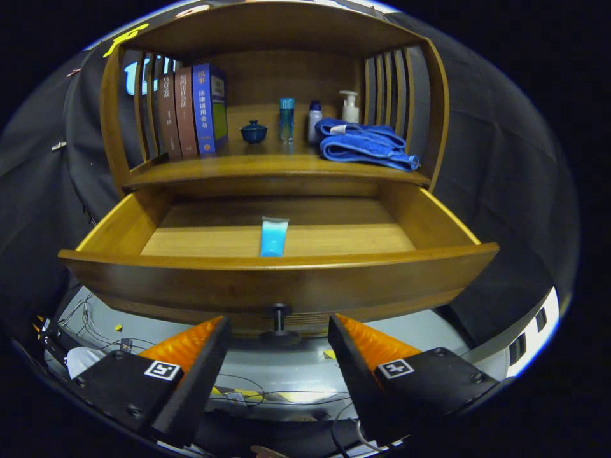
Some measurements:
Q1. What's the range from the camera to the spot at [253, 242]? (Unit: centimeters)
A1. 34.3

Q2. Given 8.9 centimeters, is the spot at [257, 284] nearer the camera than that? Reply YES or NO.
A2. NO

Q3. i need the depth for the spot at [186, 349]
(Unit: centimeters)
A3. 8.0

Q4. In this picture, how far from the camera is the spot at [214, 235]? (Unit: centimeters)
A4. 35.2

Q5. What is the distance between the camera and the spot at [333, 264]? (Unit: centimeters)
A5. 13.6

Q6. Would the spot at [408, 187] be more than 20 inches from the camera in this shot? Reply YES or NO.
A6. NO

